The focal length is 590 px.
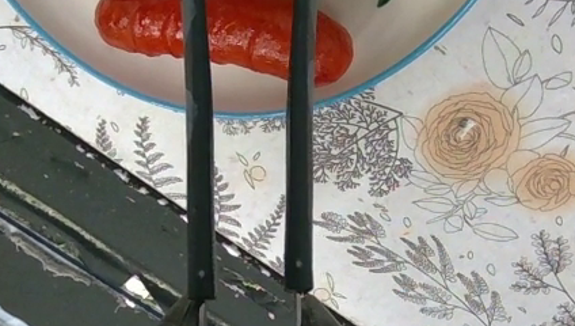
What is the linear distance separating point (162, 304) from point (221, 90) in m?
0.133

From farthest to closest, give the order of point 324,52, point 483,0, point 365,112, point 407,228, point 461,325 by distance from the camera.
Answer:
point 461,325 > point 407,228 > point 365,112 > point 483,0 > point 324,52

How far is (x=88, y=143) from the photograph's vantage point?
26.9 centimetres

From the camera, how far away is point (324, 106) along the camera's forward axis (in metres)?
0.230

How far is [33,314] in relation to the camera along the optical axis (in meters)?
0.313

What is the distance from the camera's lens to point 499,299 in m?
0.285

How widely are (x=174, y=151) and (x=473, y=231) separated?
0.141 meters

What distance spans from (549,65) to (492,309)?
11.9cm

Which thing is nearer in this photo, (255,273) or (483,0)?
(483,0)

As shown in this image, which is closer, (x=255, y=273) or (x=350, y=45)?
(x=350, y=45)

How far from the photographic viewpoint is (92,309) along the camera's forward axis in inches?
12.08

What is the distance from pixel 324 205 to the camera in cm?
27.2

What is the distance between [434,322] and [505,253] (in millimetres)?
51

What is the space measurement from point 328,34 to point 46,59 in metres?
0.127

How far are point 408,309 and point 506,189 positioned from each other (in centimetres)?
7.7

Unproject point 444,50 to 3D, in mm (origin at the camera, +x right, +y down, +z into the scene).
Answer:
(60, -43, 239)

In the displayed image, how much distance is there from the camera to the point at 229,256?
288 mm

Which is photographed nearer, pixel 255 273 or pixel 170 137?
pixel 170 137

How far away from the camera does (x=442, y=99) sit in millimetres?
246

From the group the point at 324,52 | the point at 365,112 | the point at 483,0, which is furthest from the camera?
the point at 365,112

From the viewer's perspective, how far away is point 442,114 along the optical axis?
249 mm

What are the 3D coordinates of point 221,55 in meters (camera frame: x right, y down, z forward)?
(-0.024, -0.038, 0.213)

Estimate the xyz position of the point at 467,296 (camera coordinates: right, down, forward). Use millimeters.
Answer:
(88, 65, 286)
